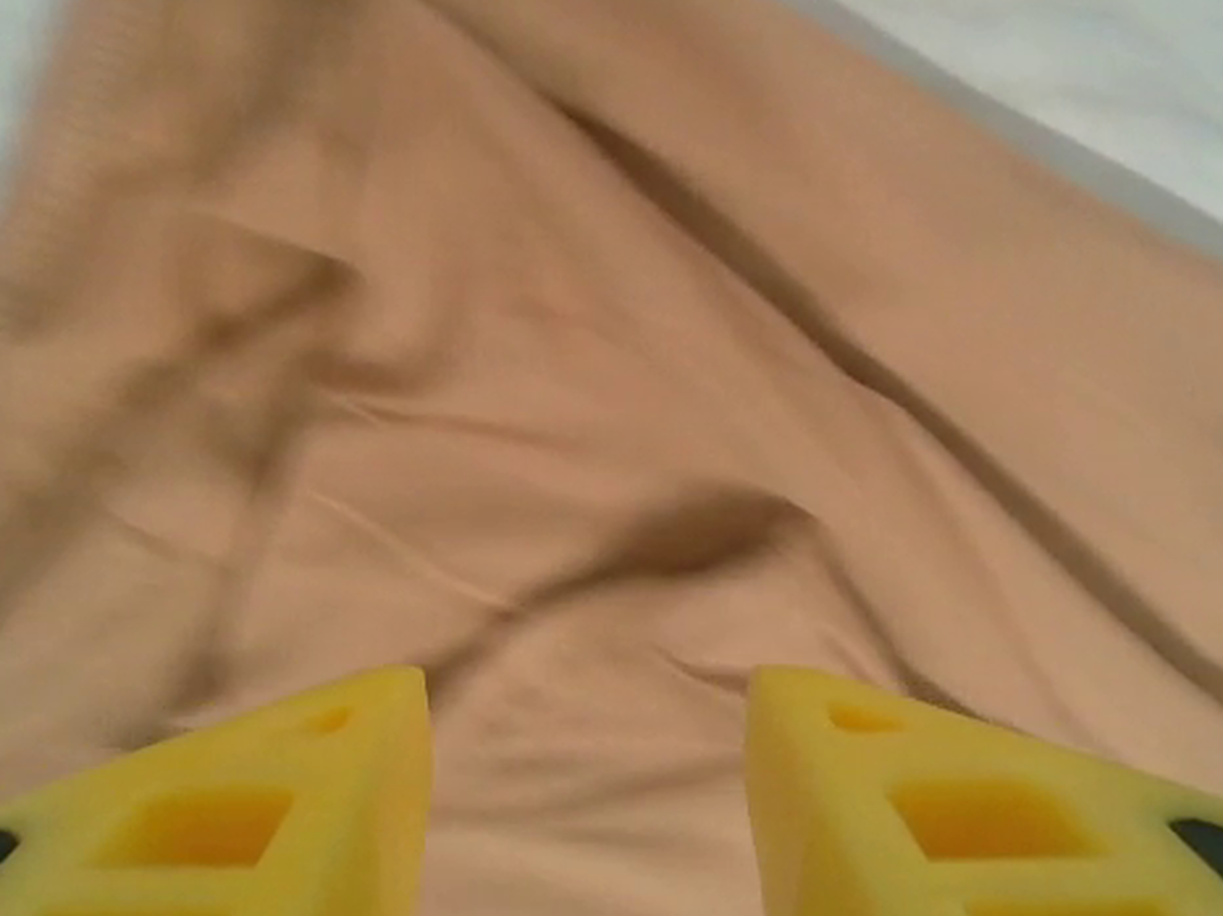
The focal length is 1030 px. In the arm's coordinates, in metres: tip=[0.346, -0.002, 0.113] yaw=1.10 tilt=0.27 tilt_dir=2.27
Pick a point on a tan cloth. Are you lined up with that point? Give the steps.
Tan cloth: pixel (473, 300)
Spot straight below the gripper: (525, 413)
Error right in the image: about -0.009 m
Error up in the image: about 0.021 m
Image right, in the arm's axes = (cos(yaw), sin(yaw)) = (cos(1.10), sin(1.10)) = (0.454, 0.891)
Image up, in the arm's axes = (-sin(yaw), cos(yaw)) = (-0.891, 0.454)
Move = error right * image right + error up * image up = -0.009 * (0.454, 0.891) + 0.021 * (-0.891, 0.454) = (-0.023, 0.002) m
Target = tip + move = (0.346, -0.002) + (-0.023, 0.002) = (0.323, 0.000) m
Length of the move = sqrt((-0.023)^2 + 0.002^2) = 0.023 m
Lined up (within 0.02 m)? 0.023 >= 0.02, so no
